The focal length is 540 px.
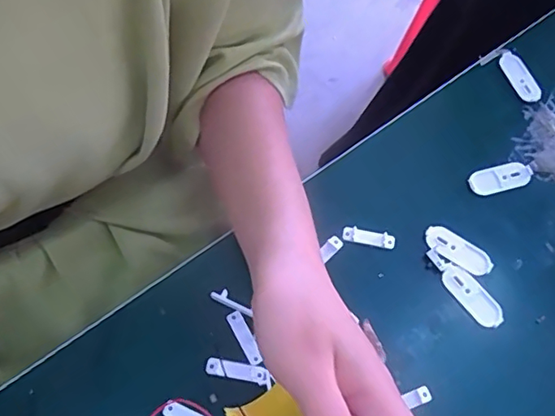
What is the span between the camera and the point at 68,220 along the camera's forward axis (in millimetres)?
417

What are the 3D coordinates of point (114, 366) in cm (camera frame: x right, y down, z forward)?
(-10.4, 10.1, 35.2)

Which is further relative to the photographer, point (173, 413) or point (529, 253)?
point (529, 253)

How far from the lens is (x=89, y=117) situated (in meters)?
0.302

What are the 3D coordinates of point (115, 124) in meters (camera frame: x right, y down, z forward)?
(-0.094, -0.049, 0.321)

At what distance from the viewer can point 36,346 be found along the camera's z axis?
0.410 metres

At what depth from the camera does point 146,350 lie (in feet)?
1.167

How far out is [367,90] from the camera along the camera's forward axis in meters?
1.358

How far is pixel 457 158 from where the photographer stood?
1.348ft

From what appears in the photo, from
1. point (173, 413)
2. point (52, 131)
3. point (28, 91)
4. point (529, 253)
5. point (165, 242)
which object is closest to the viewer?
point (28, 91)

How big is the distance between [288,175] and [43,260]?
0.654ft

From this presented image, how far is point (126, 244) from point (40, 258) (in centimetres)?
6.2

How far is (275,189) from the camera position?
12.32 inches

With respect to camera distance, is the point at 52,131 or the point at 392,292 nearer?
the point at 52,131

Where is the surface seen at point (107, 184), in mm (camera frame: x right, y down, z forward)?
(-134, -18, 436)

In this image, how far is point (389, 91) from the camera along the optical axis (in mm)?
802

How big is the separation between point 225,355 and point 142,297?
6.8 cm

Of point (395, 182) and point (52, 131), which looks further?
point (395, 182)

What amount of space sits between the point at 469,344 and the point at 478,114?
0.616 feet

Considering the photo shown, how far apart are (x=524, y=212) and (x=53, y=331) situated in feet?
1.188

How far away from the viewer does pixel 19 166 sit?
0.294m

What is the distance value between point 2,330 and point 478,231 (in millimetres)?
351

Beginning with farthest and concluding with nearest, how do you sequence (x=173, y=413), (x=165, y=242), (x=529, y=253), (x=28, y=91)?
(x=165, y=242)
(x=529, y=253)
(x=173, y=413)
(x=28, y=91)
